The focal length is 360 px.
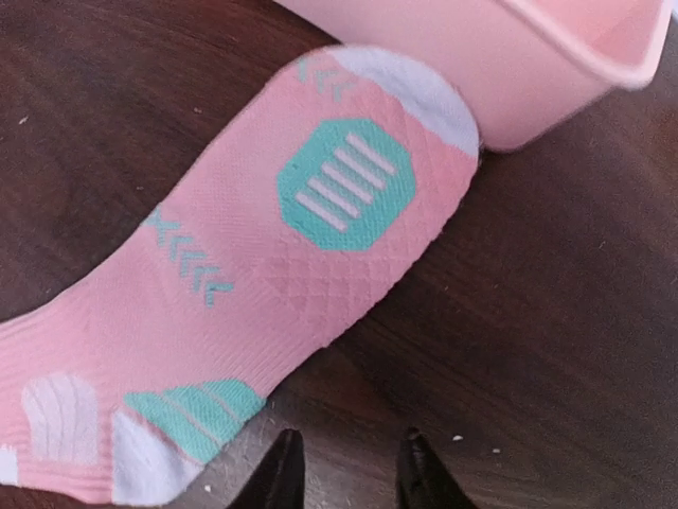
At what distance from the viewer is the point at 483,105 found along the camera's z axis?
0.387 ft

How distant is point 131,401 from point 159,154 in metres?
0.106

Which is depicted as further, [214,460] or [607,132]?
[607,132]

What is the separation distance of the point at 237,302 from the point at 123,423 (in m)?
0.073

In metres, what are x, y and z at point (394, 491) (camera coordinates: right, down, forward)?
(0.022, 0.102, 0.130)

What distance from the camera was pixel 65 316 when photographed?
12.3 centimetres

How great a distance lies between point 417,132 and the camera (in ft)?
0.421

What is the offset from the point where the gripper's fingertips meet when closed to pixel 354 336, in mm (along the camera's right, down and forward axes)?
(2, -22, 46)

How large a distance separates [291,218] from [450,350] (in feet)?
0.270

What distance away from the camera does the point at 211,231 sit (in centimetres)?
13.2

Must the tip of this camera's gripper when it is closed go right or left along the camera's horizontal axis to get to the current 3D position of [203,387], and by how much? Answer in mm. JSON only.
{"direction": "left", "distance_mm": 54}

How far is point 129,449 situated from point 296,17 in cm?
21.6

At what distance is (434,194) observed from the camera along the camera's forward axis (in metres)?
0.129

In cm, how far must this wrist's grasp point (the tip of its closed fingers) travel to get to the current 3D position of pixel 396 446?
5.2

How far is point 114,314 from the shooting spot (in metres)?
0.124

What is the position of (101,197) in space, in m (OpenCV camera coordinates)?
(-0.112, -0.025, 0.139)

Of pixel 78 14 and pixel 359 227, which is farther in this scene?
pixel 78 14

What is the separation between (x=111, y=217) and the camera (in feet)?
0.452

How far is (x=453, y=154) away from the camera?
129 mm

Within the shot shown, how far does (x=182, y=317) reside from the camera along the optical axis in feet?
0.411

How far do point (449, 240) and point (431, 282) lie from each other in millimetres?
20

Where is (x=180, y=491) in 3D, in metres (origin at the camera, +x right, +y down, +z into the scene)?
(-0.071, 0.103, 0.121)

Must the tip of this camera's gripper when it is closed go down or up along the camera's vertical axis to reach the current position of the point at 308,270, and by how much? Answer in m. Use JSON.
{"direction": "up", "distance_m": 0.048}

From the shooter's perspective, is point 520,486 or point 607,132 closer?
point 520,486

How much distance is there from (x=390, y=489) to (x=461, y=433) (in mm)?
39

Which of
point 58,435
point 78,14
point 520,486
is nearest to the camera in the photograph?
point 58,435

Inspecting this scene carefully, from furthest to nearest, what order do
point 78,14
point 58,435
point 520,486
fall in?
point 78,14, point 520,486, point 58,435
